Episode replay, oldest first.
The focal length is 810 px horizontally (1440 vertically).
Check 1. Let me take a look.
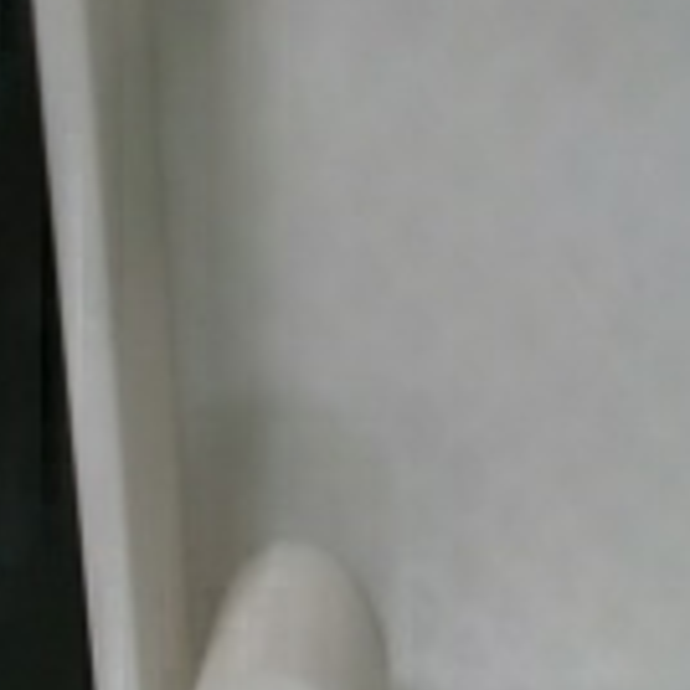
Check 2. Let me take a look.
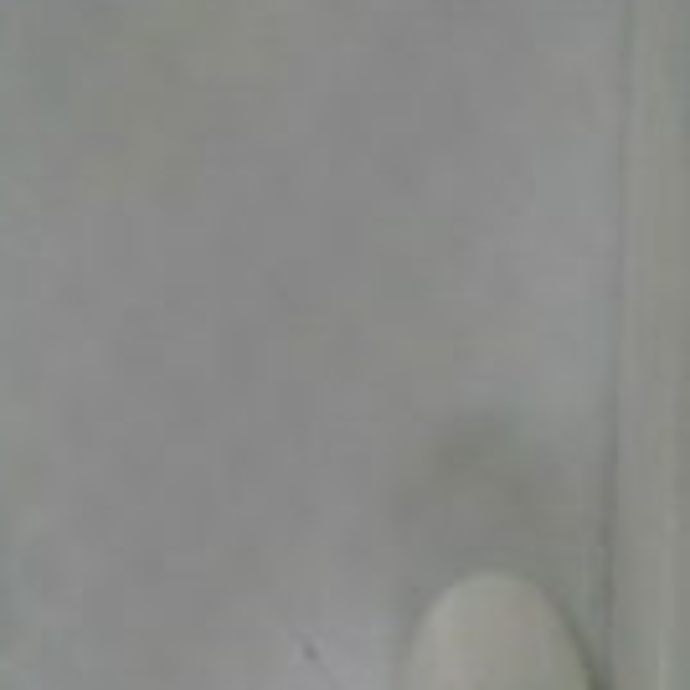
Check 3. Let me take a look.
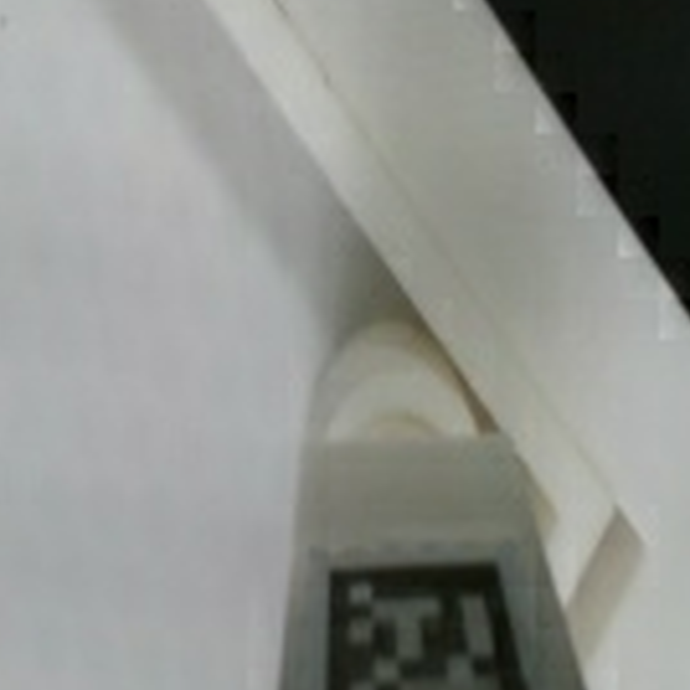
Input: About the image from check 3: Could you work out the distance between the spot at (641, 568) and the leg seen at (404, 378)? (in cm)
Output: About 4.3 cm.
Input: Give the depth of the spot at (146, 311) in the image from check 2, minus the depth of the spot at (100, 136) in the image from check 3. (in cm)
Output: -2.3 cm.
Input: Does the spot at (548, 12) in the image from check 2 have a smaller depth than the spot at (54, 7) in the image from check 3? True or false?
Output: True.
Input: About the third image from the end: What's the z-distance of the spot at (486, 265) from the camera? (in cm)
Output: About 13.1 cm.
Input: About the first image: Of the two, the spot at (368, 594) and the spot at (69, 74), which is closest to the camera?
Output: The spot at (69, 74).
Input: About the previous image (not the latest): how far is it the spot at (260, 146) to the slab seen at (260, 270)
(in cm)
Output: About 1.1 cm.
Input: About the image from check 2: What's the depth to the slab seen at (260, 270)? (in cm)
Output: About 12.6 cm.
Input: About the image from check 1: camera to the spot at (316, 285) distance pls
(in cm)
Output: About 13.4 cm.
